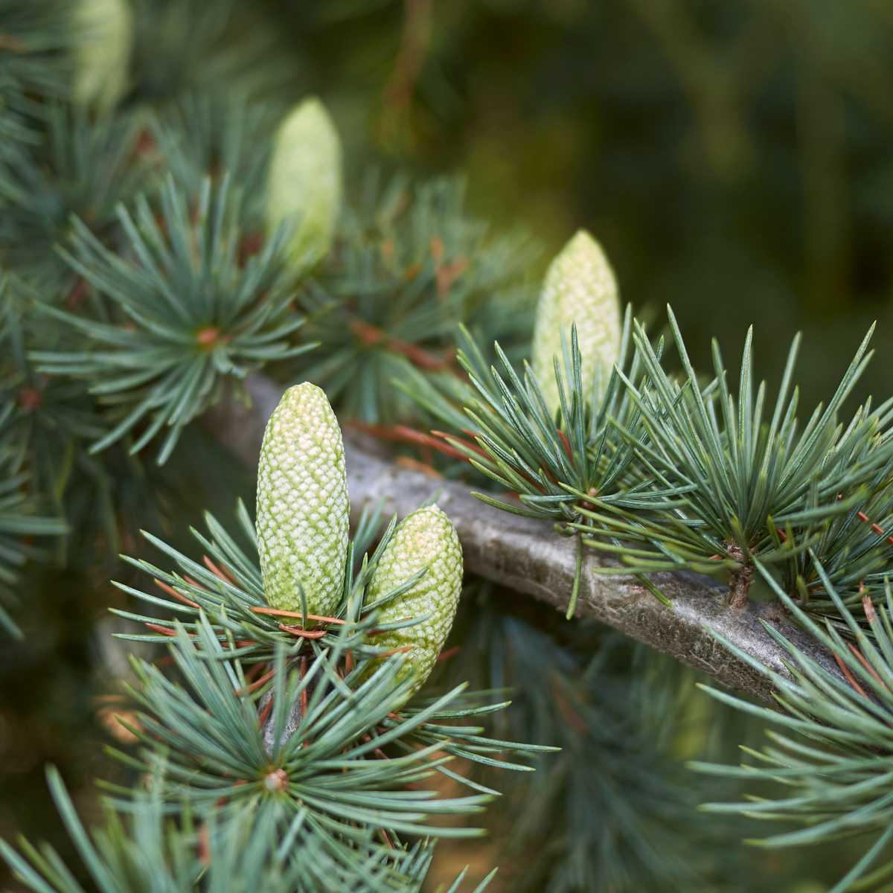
how long is the pale green cone at pixel (x=302, y=503) actually, not in the image
a. 4 centimeters
b. 2 centimeters
a
depth from camera for the pale green cone at pixel (x=302, y=503)
a. 52 centimeters
b. 26 centimeters
c. 106 centimeters
d. 13 centimeters
b
